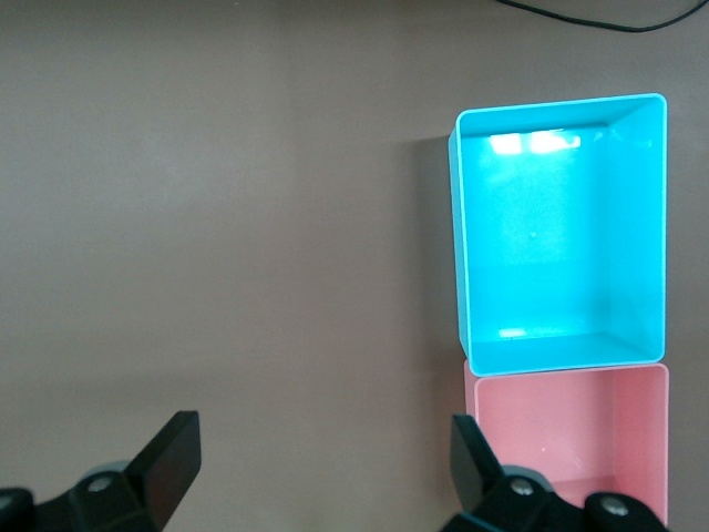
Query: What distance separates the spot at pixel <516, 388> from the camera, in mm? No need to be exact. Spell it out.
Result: Six hundred twenty-seven millimetres
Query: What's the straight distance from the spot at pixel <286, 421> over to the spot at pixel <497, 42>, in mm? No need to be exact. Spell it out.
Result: Six hundred fifteen millimetres
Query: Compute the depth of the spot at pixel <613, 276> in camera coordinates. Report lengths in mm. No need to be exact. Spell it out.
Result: Six hundred one millimetres
